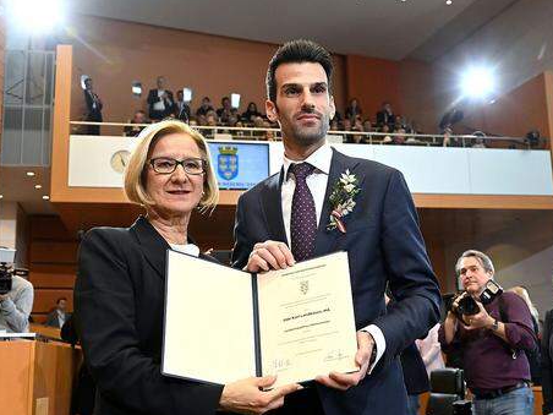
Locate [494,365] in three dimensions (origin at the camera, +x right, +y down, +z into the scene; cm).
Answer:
(106, 77, 347)

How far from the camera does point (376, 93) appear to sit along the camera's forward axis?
1502 centimetres

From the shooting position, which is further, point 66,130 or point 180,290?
point 66,130

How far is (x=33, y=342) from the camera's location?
2.74 m

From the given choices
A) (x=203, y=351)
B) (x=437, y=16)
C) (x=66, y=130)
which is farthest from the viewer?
(x=437, y=16)

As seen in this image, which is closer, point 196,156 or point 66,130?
point 196,156

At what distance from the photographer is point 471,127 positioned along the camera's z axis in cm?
1395

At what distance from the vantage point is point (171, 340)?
1382mm

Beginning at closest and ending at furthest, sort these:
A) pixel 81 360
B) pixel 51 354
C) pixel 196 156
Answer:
pixel 196 156 < pixel 51 354 < pixel 81 360

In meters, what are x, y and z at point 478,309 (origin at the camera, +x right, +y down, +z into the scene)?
(0.98, 0.49, 3.45)

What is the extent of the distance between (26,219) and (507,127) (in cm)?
890

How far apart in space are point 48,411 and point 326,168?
5.99ft

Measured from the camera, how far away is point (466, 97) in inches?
561

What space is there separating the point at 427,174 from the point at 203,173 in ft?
32.0

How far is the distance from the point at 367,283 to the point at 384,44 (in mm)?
13493

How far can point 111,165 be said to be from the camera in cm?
1034

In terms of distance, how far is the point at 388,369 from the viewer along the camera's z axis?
1.55 m

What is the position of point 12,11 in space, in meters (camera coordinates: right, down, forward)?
(-4.08, -3.03, 11.40)

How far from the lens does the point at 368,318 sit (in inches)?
61.4

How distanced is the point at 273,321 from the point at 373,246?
0.98 ft

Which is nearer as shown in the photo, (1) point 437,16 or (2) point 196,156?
(2) point 196,156

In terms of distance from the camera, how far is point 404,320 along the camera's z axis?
1.50 m

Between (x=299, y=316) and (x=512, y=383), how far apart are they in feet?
7.71
